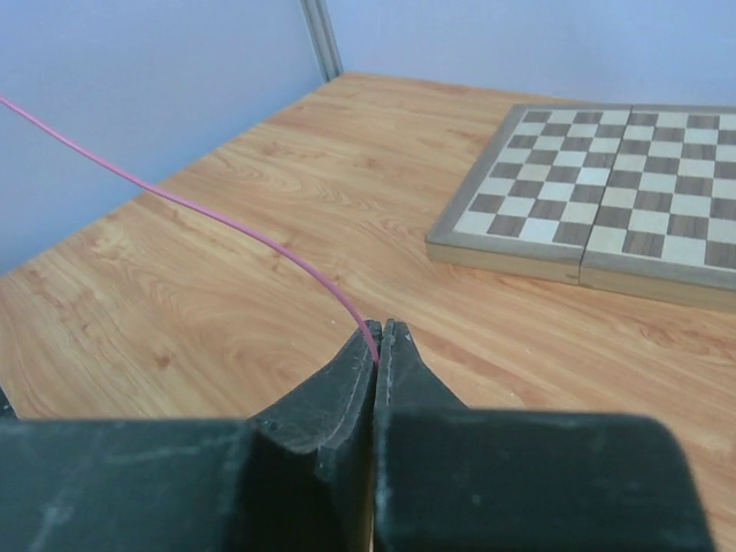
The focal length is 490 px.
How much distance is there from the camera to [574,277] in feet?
1.326

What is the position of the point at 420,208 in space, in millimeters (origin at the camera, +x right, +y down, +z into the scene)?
(59, -75, 547)

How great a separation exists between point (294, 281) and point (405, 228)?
12.8 cm

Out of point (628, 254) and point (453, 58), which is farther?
point (453, 58)

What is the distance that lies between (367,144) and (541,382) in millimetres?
446

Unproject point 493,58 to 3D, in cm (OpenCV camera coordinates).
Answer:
(18.3, -31.6, 70.1)

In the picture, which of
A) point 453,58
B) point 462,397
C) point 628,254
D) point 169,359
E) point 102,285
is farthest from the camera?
point 453,58

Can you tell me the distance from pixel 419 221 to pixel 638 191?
8.49 inches

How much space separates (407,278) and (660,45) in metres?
0.406

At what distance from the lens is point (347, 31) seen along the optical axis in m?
0.876

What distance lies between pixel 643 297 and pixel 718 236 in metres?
0.078

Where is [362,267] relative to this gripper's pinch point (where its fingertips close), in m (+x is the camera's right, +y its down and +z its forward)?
(-0.008, -0.026, 0.346)

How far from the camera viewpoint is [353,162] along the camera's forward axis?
2.169 ft

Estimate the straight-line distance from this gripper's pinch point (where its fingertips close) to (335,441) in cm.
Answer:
8.5

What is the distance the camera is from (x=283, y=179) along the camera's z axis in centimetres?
67.0

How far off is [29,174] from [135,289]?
256 mm

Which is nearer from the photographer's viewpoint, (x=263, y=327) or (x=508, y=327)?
(x=508, y=327)

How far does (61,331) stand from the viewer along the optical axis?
21.07 inches

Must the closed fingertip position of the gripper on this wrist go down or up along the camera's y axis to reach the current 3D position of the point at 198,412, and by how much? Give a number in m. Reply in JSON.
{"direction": "down", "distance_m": 0.094}

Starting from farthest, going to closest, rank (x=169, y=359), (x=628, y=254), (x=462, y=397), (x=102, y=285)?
(x=102, y=285)
(x=169, y=359)
(x=628, y=254)
(x=462, y=397)

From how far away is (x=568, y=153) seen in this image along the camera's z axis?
51.2 cm

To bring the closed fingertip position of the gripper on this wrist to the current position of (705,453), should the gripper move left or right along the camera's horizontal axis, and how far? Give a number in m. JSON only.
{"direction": "right", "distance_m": 0.202}

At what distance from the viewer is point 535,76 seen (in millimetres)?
673

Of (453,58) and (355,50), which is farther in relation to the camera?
(355,50)

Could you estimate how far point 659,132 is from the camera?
50.1 cm

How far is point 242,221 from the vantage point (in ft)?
2.021

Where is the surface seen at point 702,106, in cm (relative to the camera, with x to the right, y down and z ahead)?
(36.9, -18.8, 51.8)
